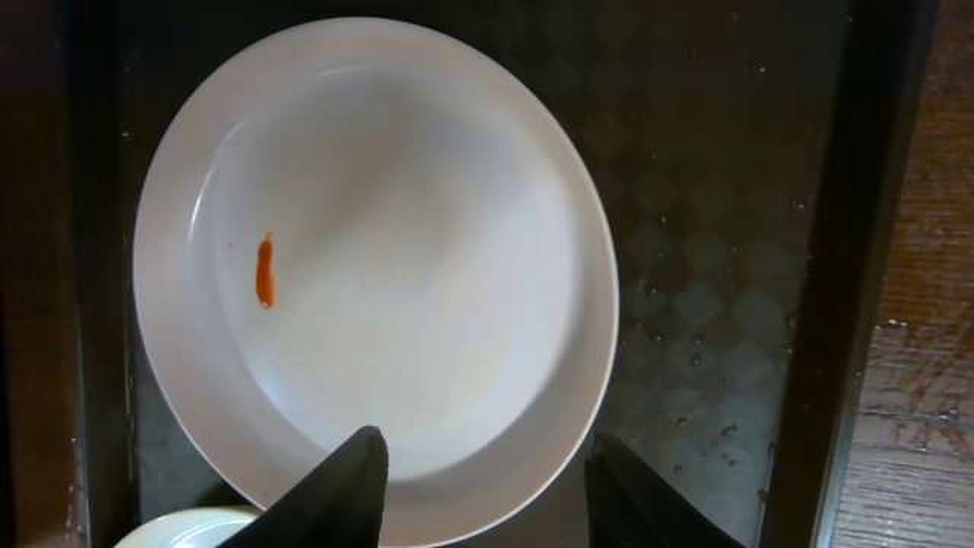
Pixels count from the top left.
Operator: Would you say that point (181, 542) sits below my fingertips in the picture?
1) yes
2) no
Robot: 1)
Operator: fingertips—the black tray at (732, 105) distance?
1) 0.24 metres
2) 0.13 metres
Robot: 2)
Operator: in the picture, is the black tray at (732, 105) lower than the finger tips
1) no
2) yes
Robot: 1)
